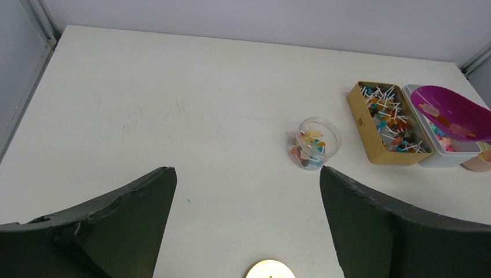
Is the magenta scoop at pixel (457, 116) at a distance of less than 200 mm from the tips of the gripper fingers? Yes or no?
no

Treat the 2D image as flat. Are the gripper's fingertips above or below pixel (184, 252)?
above

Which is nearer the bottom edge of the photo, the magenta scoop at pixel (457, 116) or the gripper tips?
the gripper tips

